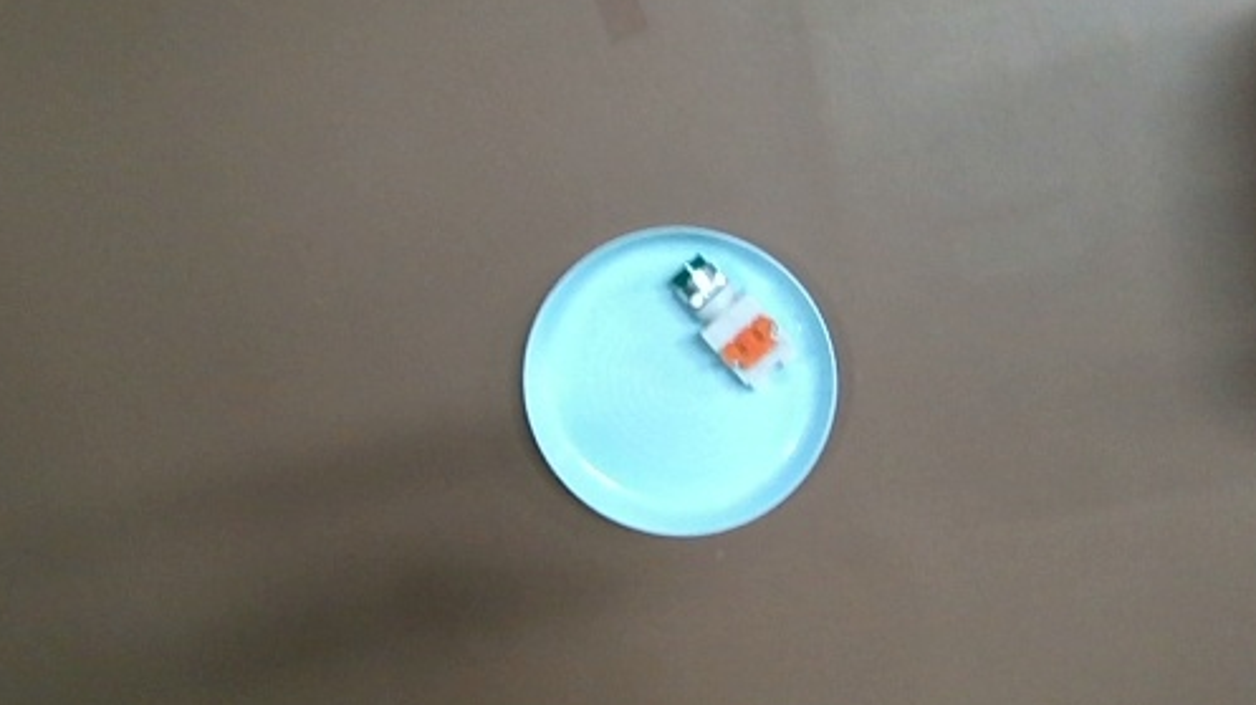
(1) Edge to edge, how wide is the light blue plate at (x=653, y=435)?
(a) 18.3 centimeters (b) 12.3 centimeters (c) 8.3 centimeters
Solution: a
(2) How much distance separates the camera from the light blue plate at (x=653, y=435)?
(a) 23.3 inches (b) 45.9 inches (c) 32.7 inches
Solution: a
